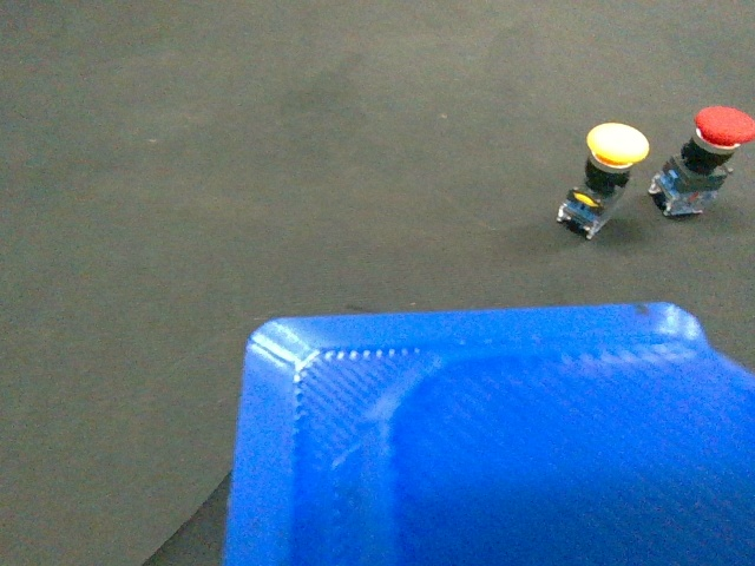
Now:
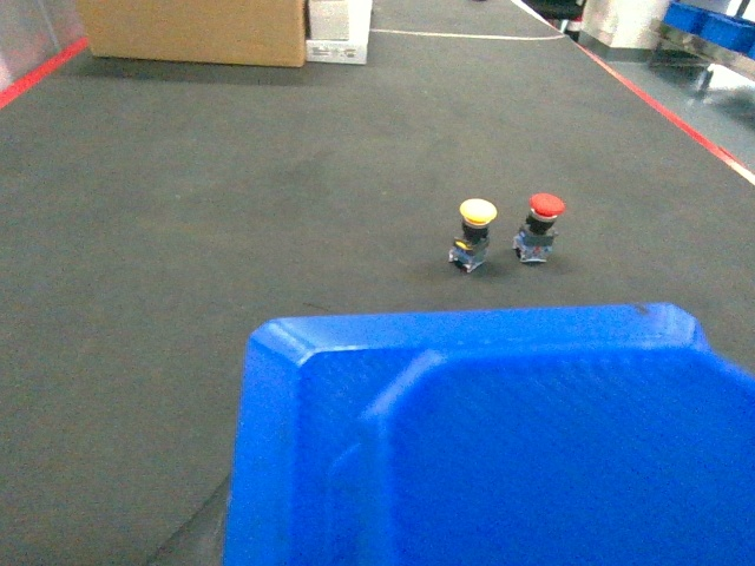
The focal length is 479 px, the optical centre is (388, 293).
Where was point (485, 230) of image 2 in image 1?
[626, 174]
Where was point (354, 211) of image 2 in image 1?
[404, 147]
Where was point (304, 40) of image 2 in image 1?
out of view
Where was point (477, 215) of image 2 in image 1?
[616, 151]
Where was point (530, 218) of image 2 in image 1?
[691, 148]
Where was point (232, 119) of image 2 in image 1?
[221, 19]
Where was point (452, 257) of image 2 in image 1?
[562, 215]
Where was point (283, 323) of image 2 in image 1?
on the gripper
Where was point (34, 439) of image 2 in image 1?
out of view
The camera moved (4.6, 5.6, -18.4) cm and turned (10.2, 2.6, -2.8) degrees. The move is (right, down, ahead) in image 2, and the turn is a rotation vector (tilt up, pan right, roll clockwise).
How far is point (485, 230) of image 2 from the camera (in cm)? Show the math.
Match in image 1: (626, 174)
Lens distortion: small
With the camera's turn undone = (626, 174) rotated by (-10.2, -2.6, 2.8) degrees = (597, 274)
Shift in x = 597 - 485 = 112 px
Pixels from centre = 597 - 388 = 209 px
Depth = (focal length × move right - pixels from centre × move ahead) / shift = (479 × 4.6 - 209 × (-18.4)) / 112 = (2203.4 - (-3845.6)) / 112 = 6049 / 112 = 54.0 cm
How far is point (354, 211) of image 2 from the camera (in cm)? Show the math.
Match in image 1: (404, 147)
Lens distortion: small
With the camera's turn undone = (404, 147) rotated by (-10.2, -2.6, 2.8) degrees = (387, 237)
Shift in x = 387 - 354 = 33 px
Pixels from centre = 387 - 388 = -1 px
Depth = (focal length × move right - pixels from centre × move ahead) / shift = (479 × 4.6 - (-1) × (-18.4)) / 33 = (2203.4 - 18.4) / 33 = 2185 / 33 = 66.2 cm
